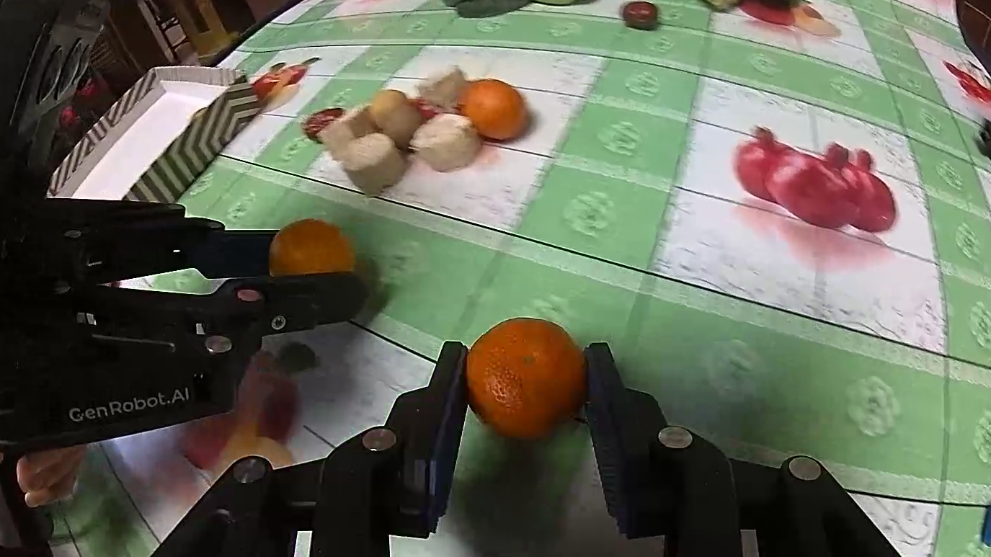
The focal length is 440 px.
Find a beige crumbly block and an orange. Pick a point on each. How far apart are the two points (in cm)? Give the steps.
Beige crumbly block: pixel (448, 143), depth ≈ 19.9 cm
Orange: pixel (525, 367), depth ≈ 10.2 cm
Offset across the image ≈ 8.3 cm
Depth offset = 19.9 - 10.2 = 9.7 cm
Straight-line distance = √(offset across the image² + depth offset²) = √(8.3² + 9.7²) = 12.8 cm
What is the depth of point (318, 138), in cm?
24.3
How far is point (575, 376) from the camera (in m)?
0.10
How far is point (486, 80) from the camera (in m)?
0.20
